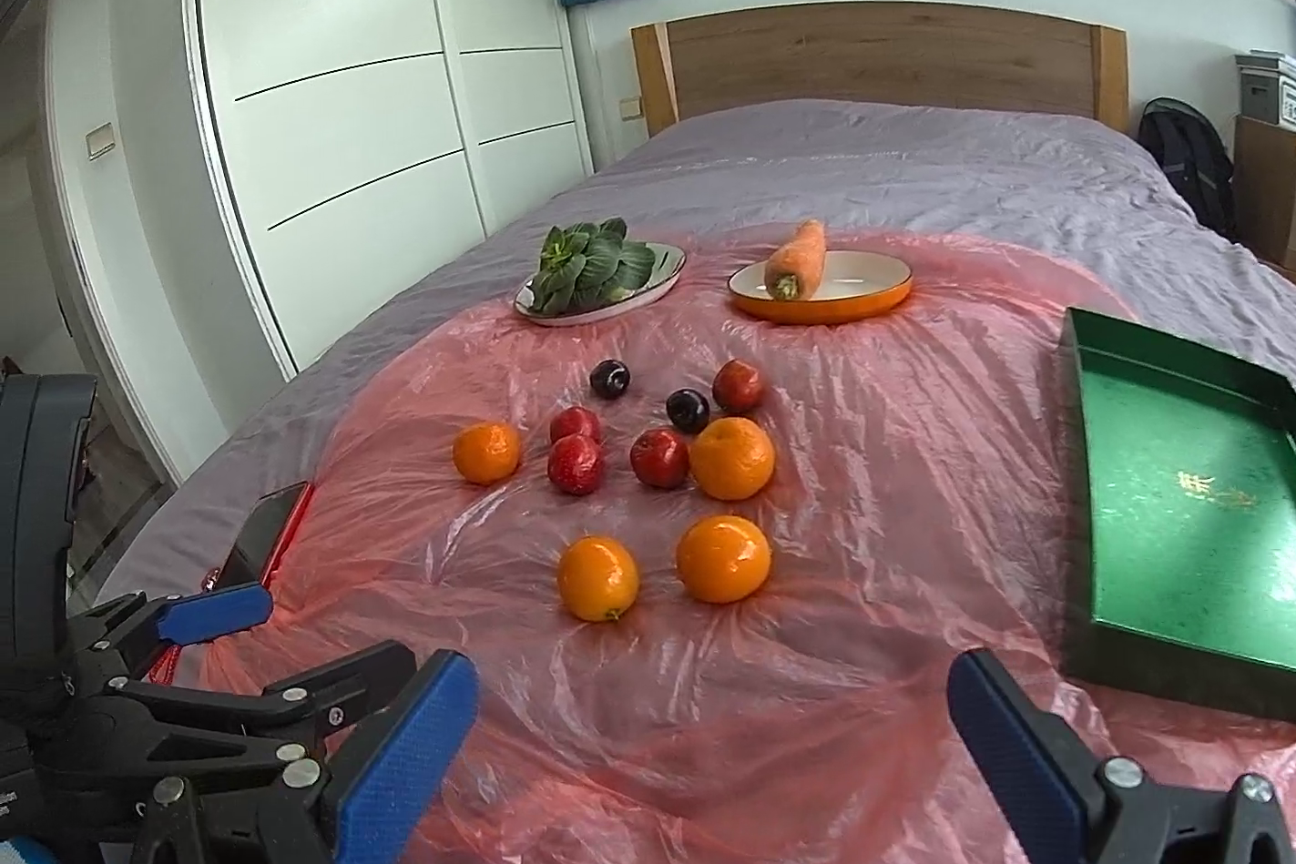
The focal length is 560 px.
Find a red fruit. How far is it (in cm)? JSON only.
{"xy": [660, 452], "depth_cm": 30.3}
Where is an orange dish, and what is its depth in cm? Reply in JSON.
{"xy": [867, 271], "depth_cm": 51.2}
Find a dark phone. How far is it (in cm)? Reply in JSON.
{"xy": [270, 525], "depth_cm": 35.0}
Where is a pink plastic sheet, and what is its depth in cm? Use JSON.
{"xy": [756, 785], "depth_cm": 17.0}
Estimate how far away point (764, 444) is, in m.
0.291
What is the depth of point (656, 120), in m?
1.585
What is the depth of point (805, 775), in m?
0.169
